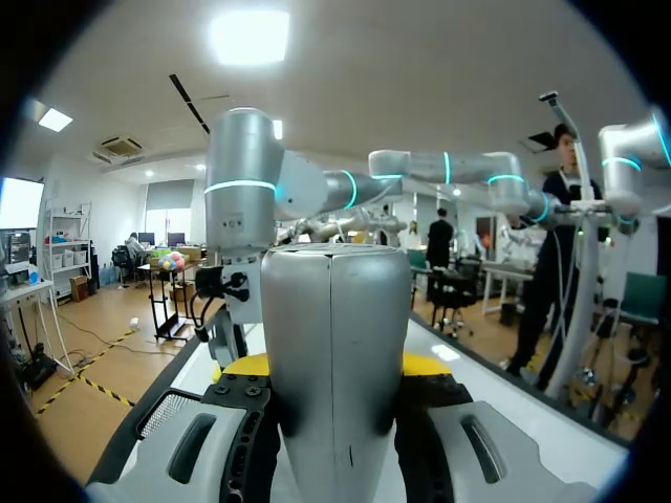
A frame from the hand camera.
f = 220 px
> does pixel (371,141) sit further than 1.7 metres away from the lens
yes
> How far from the camera would you say pixel (513,151) is? In meters, please.
That's 2.536 metres.
> Find the distance between pixel (245,272) and the camera. In meters, please.
0.243 metres.
